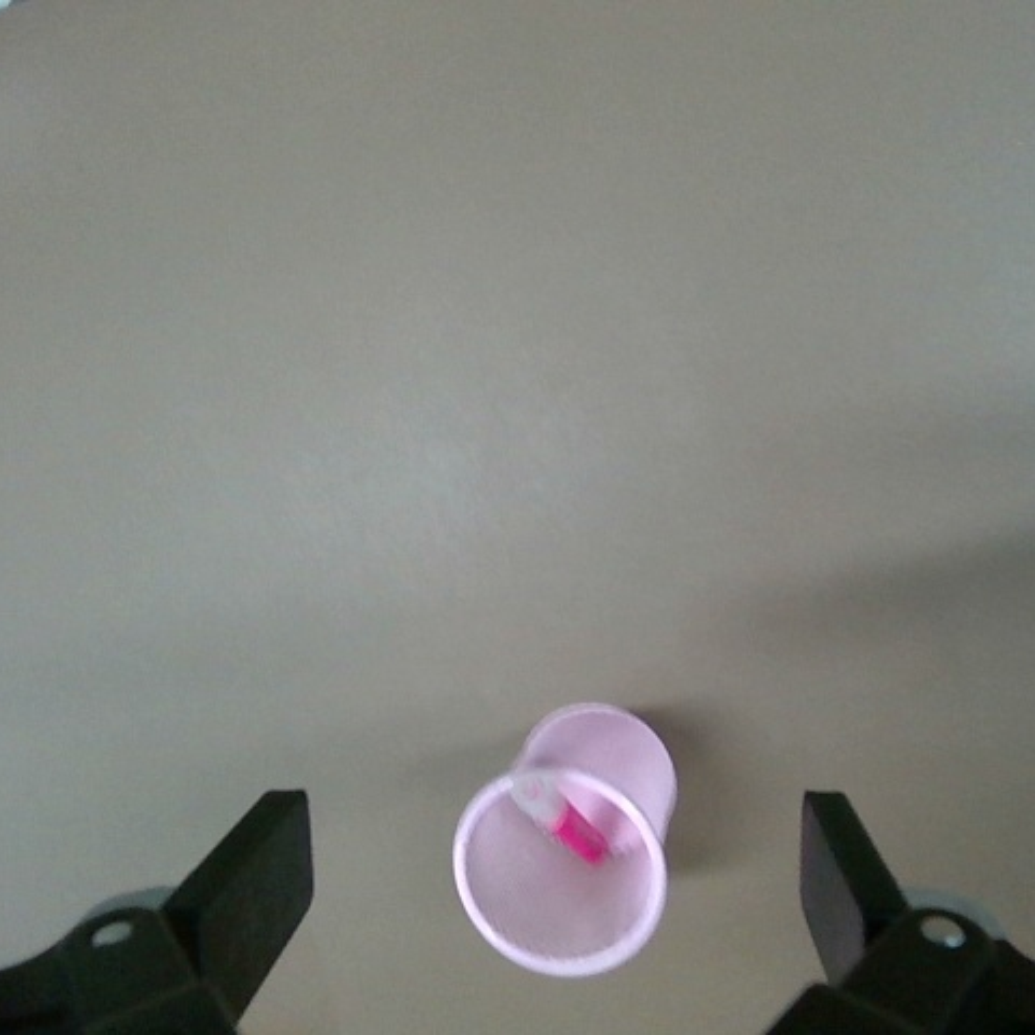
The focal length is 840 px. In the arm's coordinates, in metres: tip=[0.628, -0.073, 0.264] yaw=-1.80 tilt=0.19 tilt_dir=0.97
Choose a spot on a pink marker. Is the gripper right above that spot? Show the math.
Pink marker: at (540, 796)
Where the gripper would land: (685, 636)
Error right in the picture ≈ -0.055 m
Error up in the picture ≈ -0.056 m
Picture right, in the arm's axes = (cos(yaw), sin(yaw)) = (cos(-1.80), sin(-1.80)) = (-0.227, -0.974)
Picture up, in the arm's axes = (-sin(yaw), cos(yaw)) = (0.974, -0.227)
Move = error right × picture right + error up × picture up = -0.055 × (-0.227, -0.974) + (-0.056) × (0.974, -0.227) = (-0.042, 0.066) m
New position = tip + move = (0.628, -0.073) + (-0.042, 0.066) = (0.586, -0.007) m
Distance to move = √((-0.042)² + 0.066²) = 0.078 m
Lined up (within 0.02 m)? 0.078 ≥ 0.02, so no
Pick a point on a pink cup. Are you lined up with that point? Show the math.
Pink cup: at (563, 915)
Where the gripper would land: (685, 636)
Error right in the picture ≈ -0.055 m
Error up in the picture ≈ -0.126 m
Picture right, in the arm's axes = (cos(yaw), sin(yaw)) = (cos(-1.80), sin(-1.80)) = (-0.227, -0.974)
Picture up, in the arm's axes = (-sin(yaw), cos(yaw)) = (0.974, -0.227)
Move = error right × picture right + error up × picture up = -0.055 × (-0.227, -0.974) + (-0.126) × (0.974, -0.227) = (-0.110, 0.082) m
New position = tip + move = (0.628, -0.073) + (-0.110, 0.082) = (0.518, 0.009) m
Distance to move = √((-0.110)² + 0.082²) = 0.137 m
Lined up (within 0.02 m)? 0.137 ≥ 0.02, so no
